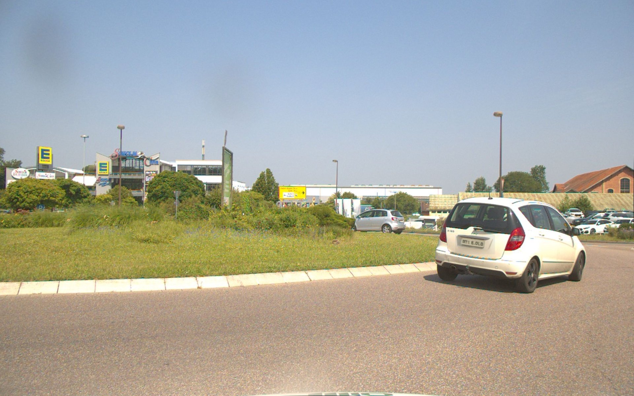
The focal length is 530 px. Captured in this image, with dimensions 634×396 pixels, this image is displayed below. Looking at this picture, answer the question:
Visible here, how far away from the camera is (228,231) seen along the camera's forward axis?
47.4 ft

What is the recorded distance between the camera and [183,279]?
8.62 m

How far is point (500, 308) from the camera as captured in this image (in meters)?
7.67

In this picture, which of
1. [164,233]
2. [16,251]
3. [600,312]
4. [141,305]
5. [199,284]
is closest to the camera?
[141,305]

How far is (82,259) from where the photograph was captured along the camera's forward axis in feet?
33.1

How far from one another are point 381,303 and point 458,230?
2.44 metres

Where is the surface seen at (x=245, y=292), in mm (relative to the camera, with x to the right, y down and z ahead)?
(-1186, 1436, 8240)

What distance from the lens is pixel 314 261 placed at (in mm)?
10893

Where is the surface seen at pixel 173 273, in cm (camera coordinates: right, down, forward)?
(-246, 124, 882)

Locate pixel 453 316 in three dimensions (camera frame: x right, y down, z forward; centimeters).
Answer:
(173, 153, 701)

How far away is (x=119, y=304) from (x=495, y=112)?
3369 centimetres

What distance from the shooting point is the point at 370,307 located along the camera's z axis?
7.35m

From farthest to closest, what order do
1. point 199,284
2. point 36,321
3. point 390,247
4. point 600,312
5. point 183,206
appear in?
1. point 183,206
2. point 390,247
3. point 199,284
4. point 600,312
5. point 36,321

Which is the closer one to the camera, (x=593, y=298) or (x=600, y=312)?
(x=600, y=312)

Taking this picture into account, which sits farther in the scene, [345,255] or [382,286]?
[345,255]

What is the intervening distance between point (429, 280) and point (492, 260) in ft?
4.76

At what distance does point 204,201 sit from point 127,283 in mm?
50992

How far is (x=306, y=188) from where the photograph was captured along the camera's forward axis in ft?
152

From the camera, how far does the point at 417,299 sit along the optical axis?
8.10 m

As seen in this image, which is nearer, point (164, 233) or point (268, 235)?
point (164, 233)

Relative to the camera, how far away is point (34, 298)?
742 cm

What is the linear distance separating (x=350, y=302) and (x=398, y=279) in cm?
264

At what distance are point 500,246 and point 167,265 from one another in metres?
5.84
